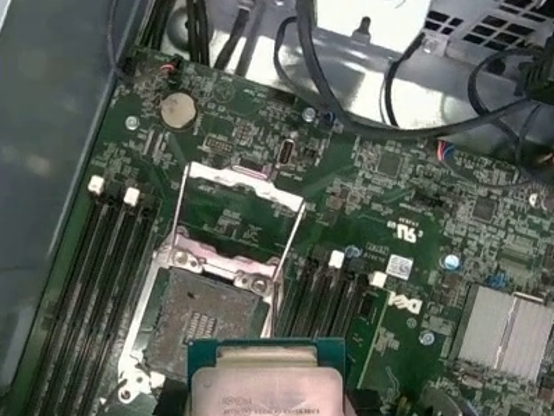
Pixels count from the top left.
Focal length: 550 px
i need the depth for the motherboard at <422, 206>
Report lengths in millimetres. About 317 mm
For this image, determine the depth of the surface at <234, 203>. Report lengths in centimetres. About 31.2 cm
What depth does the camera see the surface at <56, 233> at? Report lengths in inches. About 11.8 in
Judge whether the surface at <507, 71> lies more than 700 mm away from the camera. No
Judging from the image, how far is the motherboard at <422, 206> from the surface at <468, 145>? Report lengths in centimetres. About 4.9 cm
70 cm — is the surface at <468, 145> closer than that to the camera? Yes
